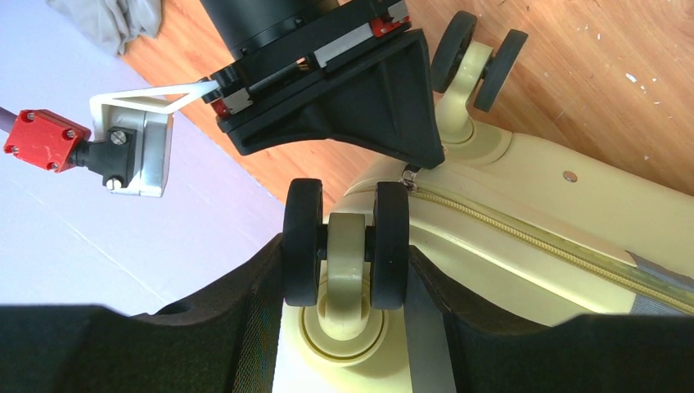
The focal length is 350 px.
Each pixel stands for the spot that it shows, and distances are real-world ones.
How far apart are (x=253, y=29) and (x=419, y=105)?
0.088m

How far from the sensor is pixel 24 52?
0.505 meters

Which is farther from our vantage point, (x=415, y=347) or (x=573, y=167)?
(x=573, y=167)

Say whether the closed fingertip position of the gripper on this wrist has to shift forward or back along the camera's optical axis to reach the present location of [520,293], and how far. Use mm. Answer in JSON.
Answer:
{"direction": "forward", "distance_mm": 31}

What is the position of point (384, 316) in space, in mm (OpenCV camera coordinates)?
(14, 53, 162)

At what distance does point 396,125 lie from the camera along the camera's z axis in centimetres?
18.2

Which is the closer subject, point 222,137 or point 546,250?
point 546,250

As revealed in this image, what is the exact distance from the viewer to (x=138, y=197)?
0.515 metres

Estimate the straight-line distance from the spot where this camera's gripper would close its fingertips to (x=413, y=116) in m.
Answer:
0.079

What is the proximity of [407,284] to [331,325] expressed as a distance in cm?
4.6

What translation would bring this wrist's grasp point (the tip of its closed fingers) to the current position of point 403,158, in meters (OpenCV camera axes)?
(0.028, -0.041, 0.045)

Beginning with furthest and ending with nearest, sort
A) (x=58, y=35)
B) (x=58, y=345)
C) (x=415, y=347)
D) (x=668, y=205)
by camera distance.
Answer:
1. (x=58, y=35)
2. (x=668, y=205)
3. (x=415, y=347)
4. (x=58, y=345)

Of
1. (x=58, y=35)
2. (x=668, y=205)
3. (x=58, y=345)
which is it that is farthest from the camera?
(x=58, y=35)

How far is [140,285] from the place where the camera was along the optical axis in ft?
1.574

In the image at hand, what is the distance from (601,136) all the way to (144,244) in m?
0.556

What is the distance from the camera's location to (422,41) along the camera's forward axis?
164 mm

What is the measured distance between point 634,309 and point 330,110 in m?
0.177

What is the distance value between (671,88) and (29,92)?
72.4 centimetres

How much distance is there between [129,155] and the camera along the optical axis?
0.147 meters

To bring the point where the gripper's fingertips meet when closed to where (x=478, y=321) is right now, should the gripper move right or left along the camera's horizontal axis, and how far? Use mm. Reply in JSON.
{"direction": "right", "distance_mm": 26}

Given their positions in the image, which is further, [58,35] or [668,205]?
[58,35]

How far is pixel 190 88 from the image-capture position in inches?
5.58

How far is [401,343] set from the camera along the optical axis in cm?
16.1

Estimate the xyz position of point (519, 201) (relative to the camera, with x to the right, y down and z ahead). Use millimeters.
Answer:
(103, 1, 219)

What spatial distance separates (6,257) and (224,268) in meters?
0.253

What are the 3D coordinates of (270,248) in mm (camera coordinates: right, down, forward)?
(-31, 18, 131)

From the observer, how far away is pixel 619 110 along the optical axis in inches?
10.44
